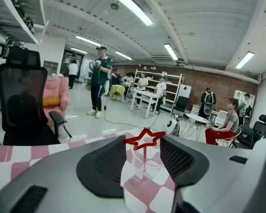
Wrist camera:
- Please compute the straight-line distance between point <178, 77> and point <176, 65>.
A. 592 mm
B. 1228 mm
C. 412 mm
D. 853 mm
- D
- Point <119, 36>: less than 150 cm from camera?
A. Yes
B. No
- B
